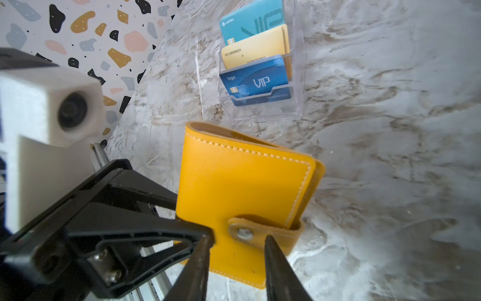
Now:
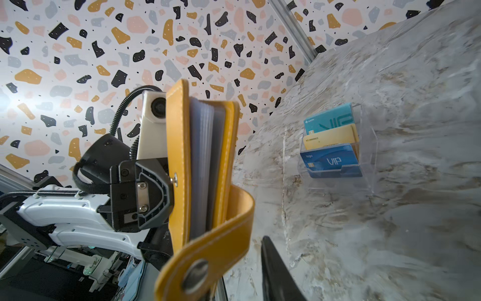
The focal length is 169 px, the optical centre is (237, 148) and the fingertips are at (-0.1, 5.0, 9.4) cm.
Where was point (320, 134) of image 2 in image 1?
[243, 43]
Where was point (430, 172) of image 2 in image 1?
[353, 86]
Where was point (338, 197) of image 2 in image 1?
[265, 126]
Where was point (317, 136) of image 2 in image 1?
[238, 48]
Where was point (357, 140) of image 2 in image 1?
[288, 50]
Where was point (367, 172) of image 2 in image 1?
[297, 92]
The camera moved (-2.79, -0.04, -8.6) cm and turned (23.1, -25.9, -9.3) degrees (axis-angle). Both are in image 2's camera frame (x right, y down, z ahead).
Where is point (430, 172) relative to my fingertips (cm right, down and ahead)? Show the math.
Same point in image 1: (353, 86)
Lens distortion: small
Corrected for the turn = (353, 86) rotated by (-23.1, 25.9, 9.3) degrees = (527, 181)
Parallax in x = 527 - 430 = 97 px
Pixels from centre = 527 - 237 = 290 px
Depth = (focal length * move right - pixels from centre * move ahead) / parallax = (169 * (-2.79) - 290 * (-8.6)) / 97 = (-471.51 - (-2494)) / 97 = 2022.49 / 97 = 20.9 cm
Right of the camera ~ 24.0 cm
Down from the camera ~ 2.8 cm
From the fingertips = (right, down, depth) - fingertips = (24.0, 2.8, 20.9) - (-0.1, 5.0, 9.4) = (24.1, -2.2, 11.5) cm
Is that point where the fingertips would close? no
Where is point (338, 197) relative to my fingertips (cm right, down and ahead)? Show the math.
Same point in image 1: (265, 126)
Lens distortion: small
Corrected for the turn = (265, 126) rotated by (-23.1, 25.9, 9.3) degrees = (359, 213)
Parallax in x = 359 - 338 = 21 px
Pixels from centre = 359 - 237 = 122 px
Depth = (focal length * move right - pixels from centre * move ahead) / parallax = (169 * (-2.79) - 122 * (-8.6)) / 21 = (-471.51 - (-1049.2)) / 21 = 577.69 / 21 = 27.5 cm
Right of the camera ~ 16.5 cm
Down from the camera ~ 7.4 cm
From the fingertips = (right, down, depth) - fingertips = (16.5, 7.4, 27.5) - (-0.1, 5.0, 9.4) = (16.6, 2.4, 18.1) cm
Is that point where the fingertips would close? no
